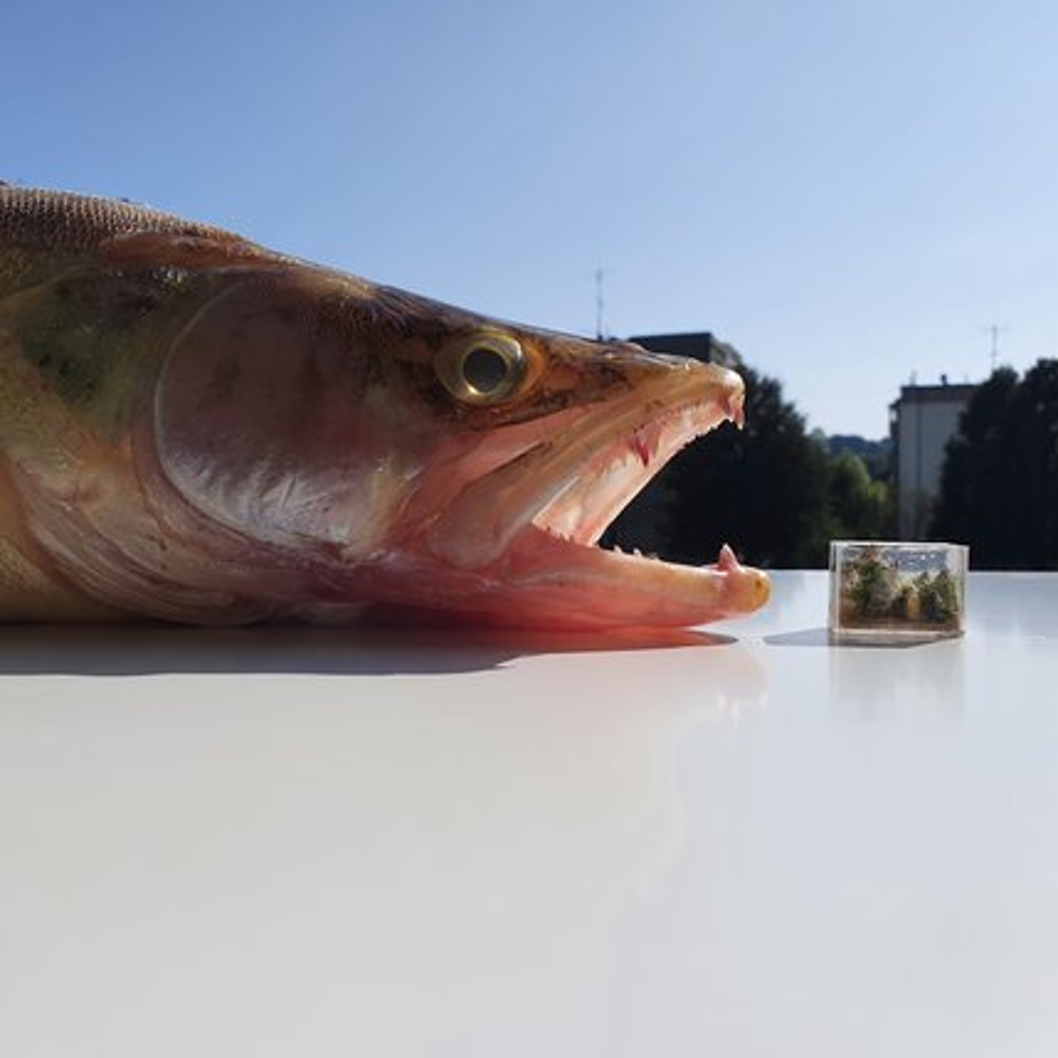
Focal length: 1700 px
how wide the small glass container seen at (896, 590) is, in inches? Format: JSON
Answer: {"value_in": 1.2}
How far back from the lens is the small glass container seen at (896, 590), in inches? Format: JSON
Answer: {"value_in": 15.0}
